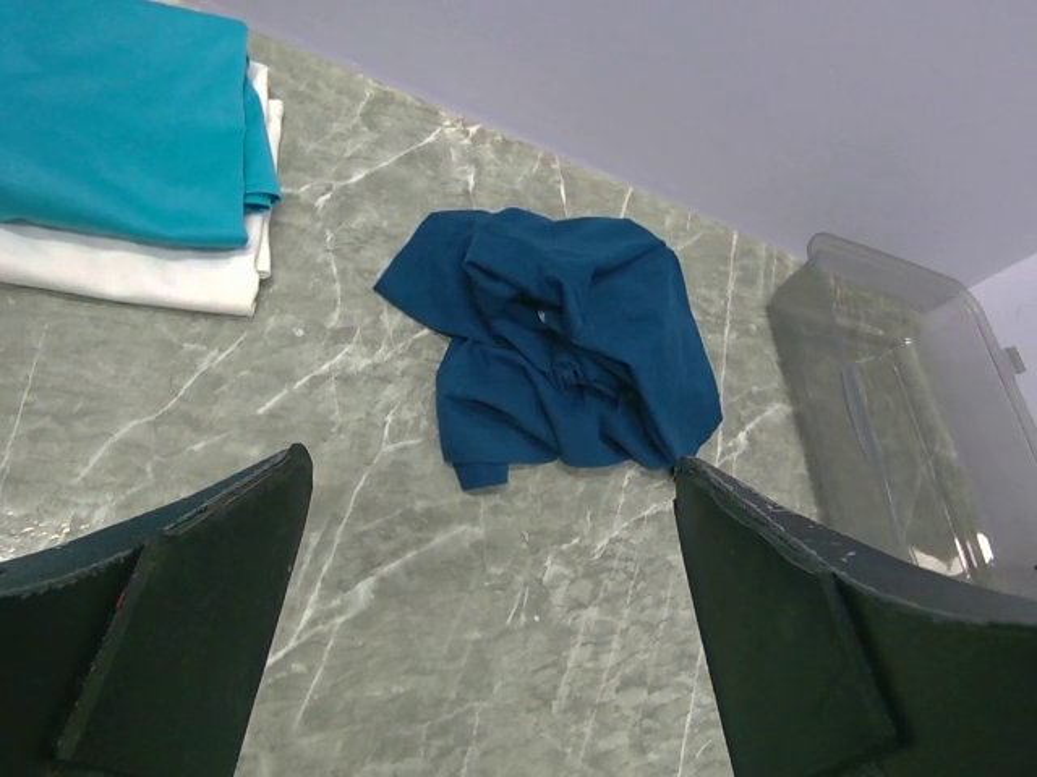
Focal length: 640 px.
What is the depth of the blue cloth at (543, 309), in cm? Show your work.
True size ≈ 18.7 cm
Endpoints: (533, 215), (561, 459)
Size in pixels = √((561 - 533)² + (459 - 215)²) = 246 px
Depth = focal length · true size / size in pixels = 640 · 18.7 / 246 = 48.7 cm
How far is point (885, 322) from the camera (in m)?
0.82
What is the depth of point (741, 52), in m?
0.55
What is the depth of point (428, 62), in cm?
55.7
